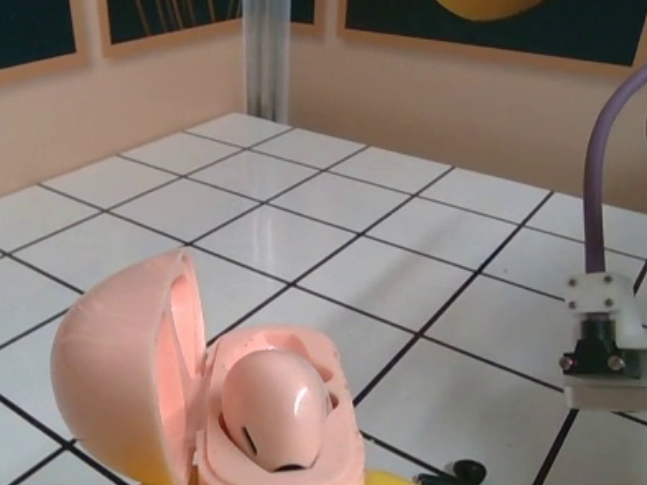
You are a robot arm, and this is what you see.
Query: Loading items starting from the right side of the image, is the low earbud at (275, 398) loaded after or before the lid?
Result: before
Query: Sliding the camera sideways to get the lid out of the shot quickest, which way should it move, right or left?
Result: right
